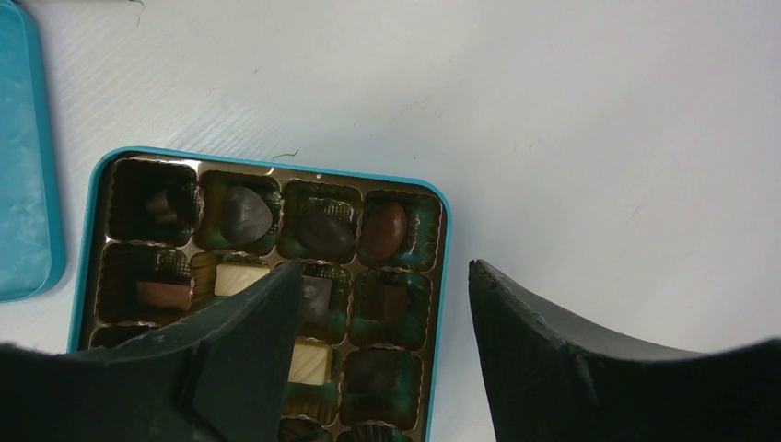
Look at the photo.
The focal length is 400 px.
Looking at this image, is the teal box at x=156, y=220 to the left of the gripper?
yes
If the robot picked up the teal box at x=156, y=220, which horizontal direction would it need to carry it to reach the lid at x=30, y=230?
left
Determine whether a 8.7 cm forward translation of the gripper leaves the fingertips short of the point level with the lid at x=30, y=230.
no
